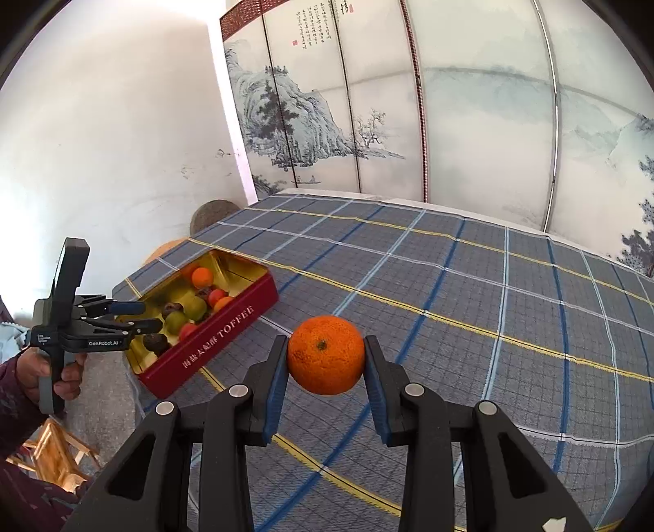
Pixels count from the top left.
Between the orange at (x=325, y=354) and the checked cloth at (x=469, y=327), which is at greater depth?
the checked cloth
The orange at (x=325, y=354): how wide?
around 3.3 cm
